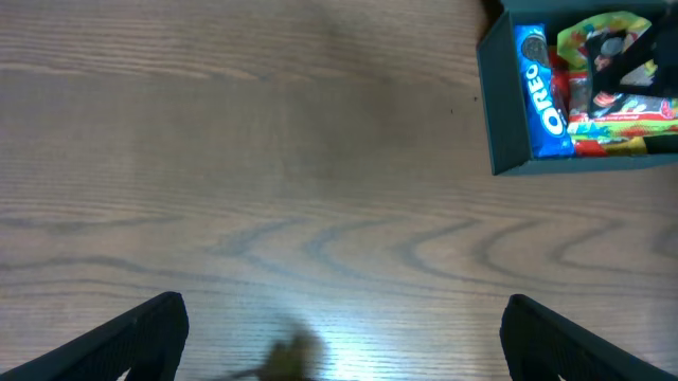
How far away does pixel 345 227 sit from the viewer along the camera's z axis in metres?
0.421

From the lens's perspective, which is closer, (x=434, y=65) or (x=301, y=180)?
(x=301, y=180)

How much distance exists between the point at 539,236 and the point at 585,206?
75mm

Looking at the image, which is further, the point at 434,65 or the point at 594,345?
the point at 434,65

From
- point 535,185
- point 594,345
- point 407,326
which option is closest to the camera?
point 594,345

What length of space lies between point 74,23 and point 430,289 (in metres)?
0.569

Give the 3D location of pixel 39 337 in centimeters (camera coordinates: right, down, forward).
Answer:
(-33.9, 16.4, 38.2)

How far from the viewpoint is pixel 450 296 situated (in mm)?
413

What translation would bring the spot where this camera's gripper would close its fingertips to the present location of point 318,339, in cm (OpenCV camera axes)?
(-2.6, 13.8, 30.2)

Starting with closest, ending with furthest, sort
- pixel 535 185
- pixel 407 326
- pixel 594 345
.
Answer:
pixel 594 345, pixel 407 326, pixel 535 185

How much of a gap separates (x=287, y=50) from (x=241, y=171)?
174 millimetres

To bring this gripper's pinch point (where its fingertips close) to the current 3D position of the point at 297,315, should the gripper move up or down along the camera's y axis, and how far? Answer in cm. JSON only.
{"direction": "down", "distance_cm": 11.2}

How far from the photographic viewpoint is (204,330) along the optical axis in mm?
393

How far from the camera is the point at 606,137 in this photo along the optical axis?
0.381 m

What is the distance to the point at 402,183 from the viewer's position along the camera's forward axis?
17.05 inches

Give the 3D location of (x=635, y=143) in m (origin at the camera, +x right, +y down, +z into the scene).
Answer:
(0.333, -0.054, 0.386)

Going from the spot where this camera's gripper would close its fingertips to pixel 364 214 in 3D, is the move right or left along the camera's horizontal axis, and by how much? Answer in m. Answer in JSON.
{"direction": "right", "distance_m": 0.030}

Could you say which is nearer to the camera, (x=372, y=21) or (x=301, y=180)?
(x=301, y=180)

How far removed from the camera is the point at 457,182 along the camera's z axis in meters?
0.437

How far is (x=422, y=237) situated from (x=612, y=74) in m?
0.251

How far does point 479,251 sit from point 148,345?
40.8cm

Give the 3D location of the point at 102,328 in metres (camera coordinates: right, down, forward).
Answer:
(-0.050, 0.029, 0.071)

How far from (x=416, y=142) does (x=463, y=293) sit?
0.642ft

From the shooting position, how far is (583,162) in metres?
0.377

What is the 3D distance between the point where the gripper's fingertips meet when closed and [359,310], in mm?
329

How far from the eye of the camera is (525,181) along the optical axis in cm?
44.2

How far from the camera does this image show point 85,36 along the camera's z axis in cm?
44.3
